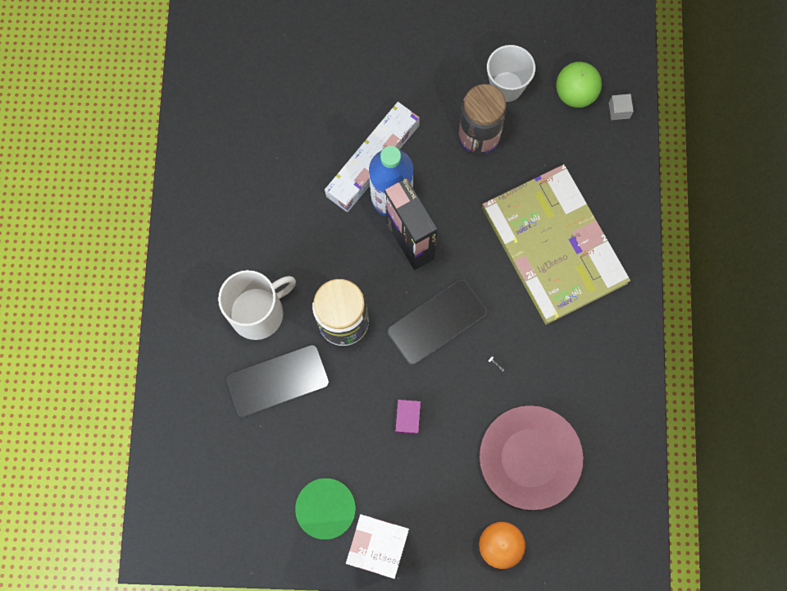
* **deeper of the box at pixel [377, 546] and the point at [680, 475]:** The point at [680, 475]
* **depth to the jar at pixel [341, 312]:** 162 cm
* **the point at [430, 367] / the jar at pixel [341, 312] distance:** 20 cm
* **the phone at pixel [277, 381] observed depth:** 172 cm
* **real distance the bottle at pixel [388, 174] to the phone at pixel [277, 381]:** 38 cm
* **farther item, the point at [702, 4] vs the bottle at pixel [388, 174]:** The point at [702, 4]
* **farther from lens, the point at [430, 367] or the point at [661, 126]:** The point at [661, 126]
